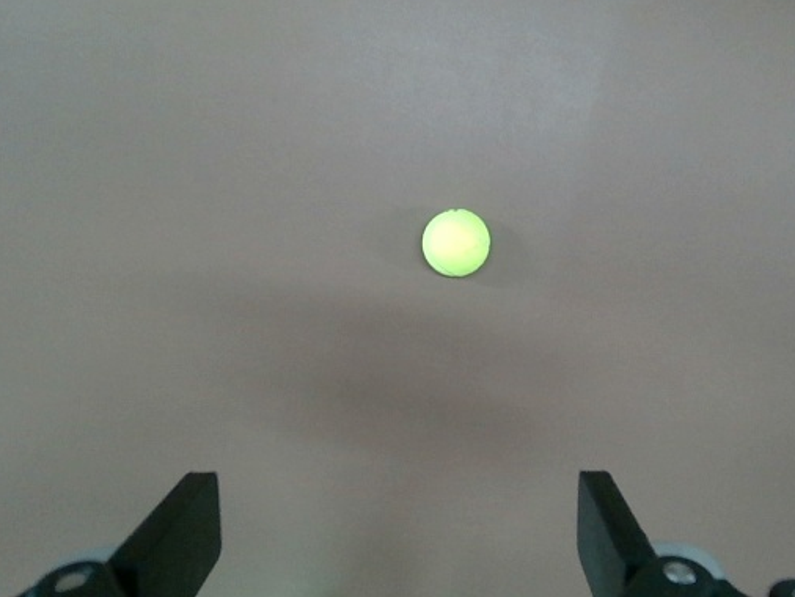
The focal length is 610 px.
1. Give the two-axis move, ignoring depth, that centers the gripper on the yellow-green tennis ball seen at column 457, row 238. Roughly is fine.
Right: 3 centimeters, then up: 4 centimeters.
2. Would the hand remain short of the yellow-green tennis ball seen at column 457, row 238 following a 70 centimeters forward move along its axis? Return a boolean.
False
